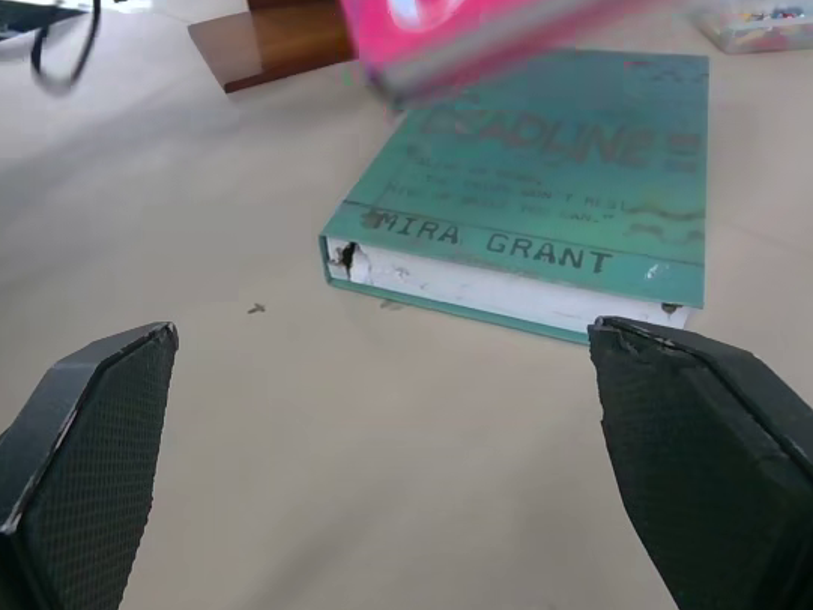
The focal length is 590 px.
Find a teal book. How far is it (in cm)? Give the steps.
Location: (534, 202)
Endpoints: (352, 189), (705, 198)
Size in the image = sqrt((705 - 352)**2 + (198 - 189)**2) = 353 px
Physical size ~ 16.7 cm
Distance from the camera = focal length * physical size / size in the image = 590 * 16.7 / 353 = 27.9 cm
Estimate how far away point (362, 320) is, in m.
0.282
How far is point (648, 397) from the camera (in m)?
0.081
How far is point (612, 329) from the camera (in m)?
0.093
